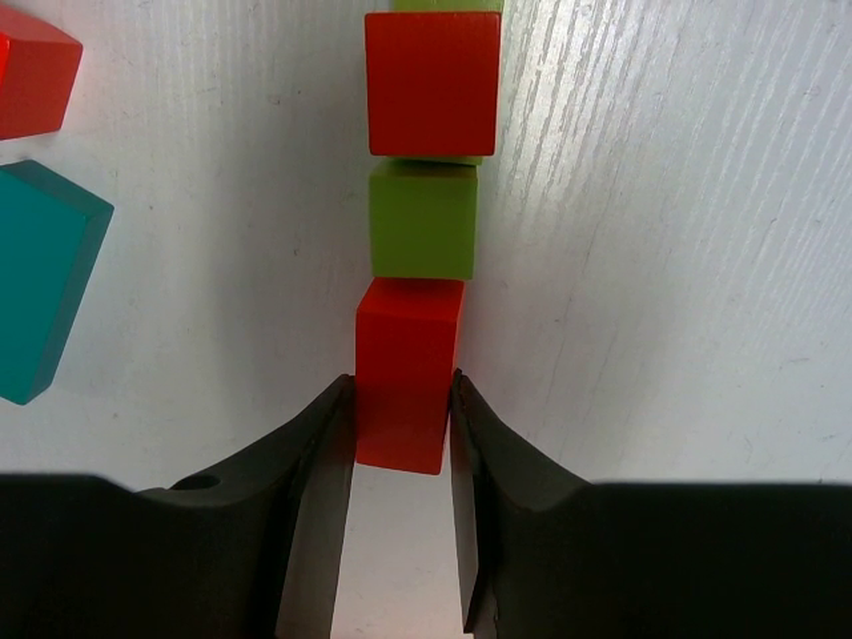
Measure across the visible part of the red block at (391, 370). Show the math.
Actual span ~ 2.5 cm
Edges: (356, 366), (452, 378)
Span in the image = sqrt((452 - 356)**2 + (378 - 366)**2) = 97 px
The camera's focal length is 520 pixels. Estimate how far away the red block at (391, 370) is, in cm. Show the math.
Depth = focal length * actual span / span in the image = 520 * 2.5 / 97 = 13.4 cm
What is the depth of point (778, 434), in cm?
17.0
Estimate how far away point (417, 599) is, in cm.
21.6
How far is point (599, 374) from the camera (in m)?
0.164
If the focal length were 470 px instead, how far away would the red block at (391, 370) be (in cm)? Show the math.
Depth = focal length * actual span / span in the image = 470 * 2.5 / 97 = 12.1 cm
